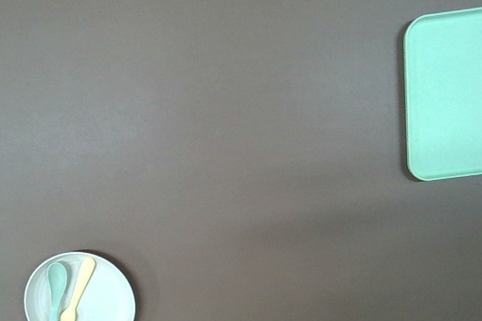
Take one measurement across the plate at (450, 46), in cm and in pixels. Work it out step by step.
Actual span: about 26.5 cm
Edges: (449, 12), (449, 177)
Apparent span = 177 - 12 = 165 px
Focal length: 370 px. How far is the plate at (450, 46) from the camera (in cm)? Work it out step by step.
Distance from the camera = focal length * actual span / apparent span = 370 * 26.5 / 165 = 59.4 cm
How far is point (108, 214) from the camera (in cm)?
64.7
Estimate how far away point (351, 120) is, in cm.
61.5
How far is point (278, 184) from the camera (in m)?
0.633
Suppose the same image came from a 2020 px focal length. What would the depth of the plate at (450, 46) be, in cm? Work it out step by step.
Distance from the camera = focal length * actual span / apparent span = 2020 * 26.5 / 165 = 324.4 cm
